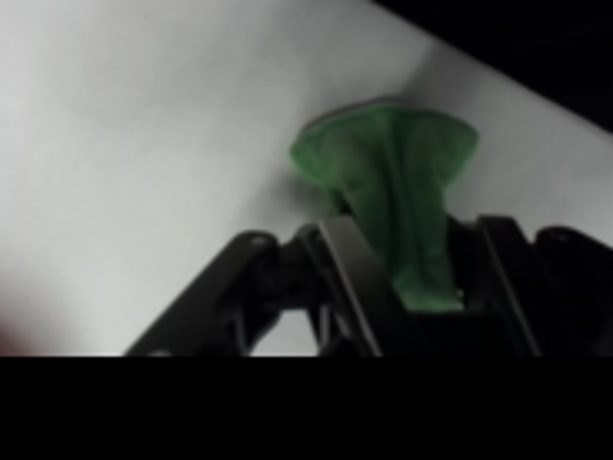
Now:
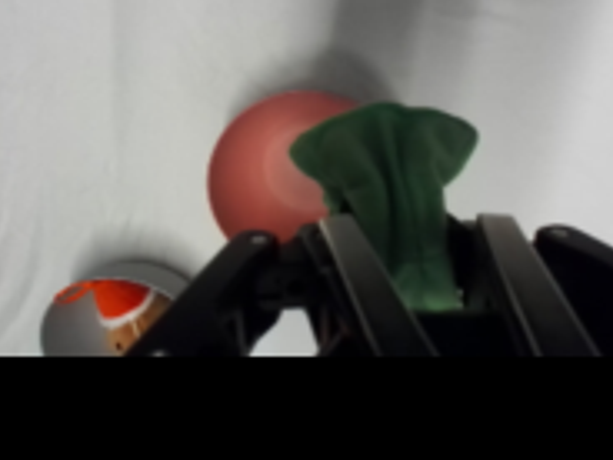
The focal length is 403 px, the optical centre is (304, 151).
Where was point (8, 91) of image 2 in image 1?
out of view
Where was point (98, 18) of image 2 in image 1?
out of view
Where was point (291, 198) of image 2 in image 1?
out of view
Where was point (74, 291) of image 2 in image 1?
out of view
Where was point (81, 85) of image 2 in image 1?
out of view
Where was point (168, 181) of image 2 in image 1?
out of view
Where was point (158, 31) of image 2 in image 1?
out of view
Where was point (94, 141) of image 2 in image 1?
out of view
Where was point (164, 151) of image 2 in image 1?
out of view
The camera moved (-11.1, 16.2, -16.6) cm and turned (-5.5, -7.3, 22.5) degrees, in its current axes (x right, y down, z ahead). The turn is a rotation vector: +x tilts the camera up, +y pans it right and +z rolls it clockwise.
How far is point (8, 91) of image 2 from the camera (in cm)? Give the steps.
In image 1: out of view, so can't triangulate
Depth: about 39.5 cm
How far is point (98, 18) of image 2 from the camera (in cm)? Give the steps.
In image 1: out of view, so can't triangulate
Depth: about 37.1 cm
